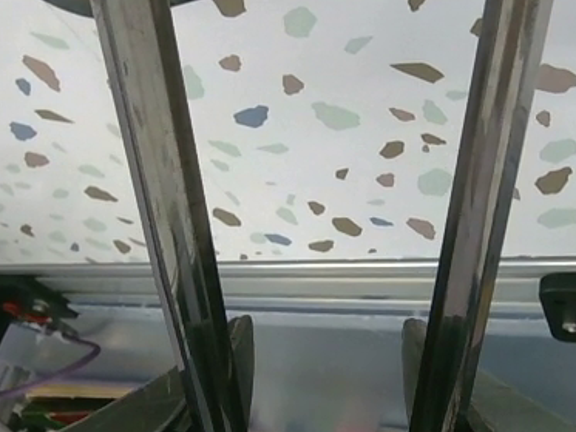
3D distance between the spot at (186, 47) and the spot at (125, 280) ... 0.279 metres
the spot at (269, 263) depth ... 0.384 metres
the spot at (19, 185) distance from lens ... 0.381 metres
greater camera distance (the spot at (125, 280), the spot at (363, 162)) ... the spot at (125, 280)
